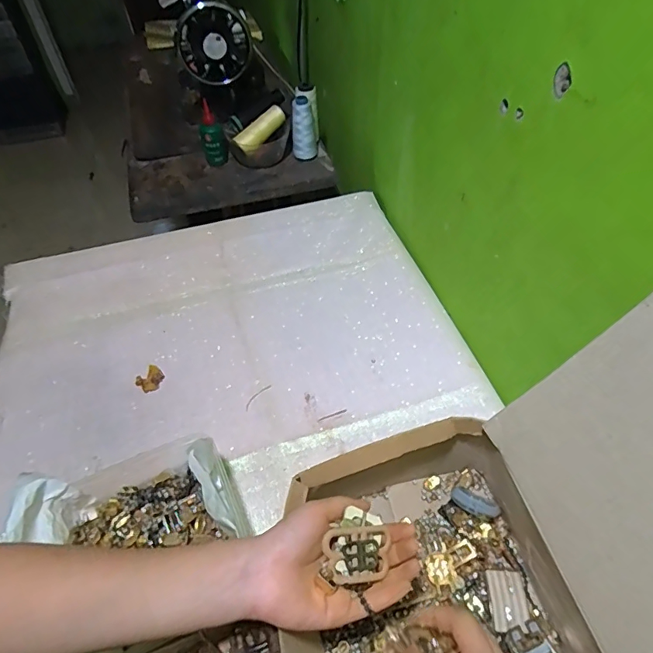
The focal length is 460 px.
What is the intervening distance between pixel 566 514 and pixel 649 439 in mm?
86

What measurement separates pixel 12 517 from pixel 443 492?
0.40 metres

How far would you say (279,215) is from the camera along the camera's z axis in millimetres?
784

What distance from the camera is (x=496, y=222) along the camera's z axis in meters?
0.49

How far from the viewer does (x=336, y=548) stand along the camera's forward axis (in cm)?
35.3

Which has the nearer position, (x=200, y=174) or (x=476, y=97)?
(x=476, y=97)

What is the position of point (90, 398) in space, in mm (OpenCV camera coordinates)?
(-298, 91, 583)

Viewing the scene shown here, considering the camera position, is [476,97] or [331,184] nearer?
[476,97]

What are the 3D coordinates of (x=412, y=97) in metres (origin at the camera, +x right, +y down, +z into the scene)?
(0.114, -0.302, 0.607)

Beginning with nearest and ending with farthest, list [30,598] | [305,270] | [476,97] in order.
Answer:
[30,598] < [476,97] < [305,270]

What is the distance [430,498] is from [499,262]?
0.26 metres

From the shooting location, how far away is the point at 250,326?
0.65 m

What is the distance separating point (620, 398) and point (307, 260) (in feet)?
1.59

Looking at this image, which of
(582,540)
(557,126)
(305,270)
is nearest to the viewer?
(582,540)

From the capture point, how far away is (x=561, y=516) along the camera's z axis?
35.3 centimetres

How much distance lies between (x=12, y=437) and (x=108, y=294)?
0.23 meters

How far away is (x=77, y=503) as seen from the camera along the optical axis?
0.45 m

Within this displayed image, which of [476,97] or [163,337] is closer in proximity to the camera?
[476,97]

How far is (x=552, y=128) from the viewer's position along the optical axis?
0.38 meters

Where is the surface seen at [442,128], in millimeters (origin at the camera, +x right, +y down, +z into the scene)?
(140, -240, 559)

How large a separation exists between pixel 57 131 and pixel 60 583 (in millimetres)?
2501

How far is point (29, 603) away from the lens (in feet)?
0.90

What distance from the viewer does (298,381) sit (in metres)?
0.59
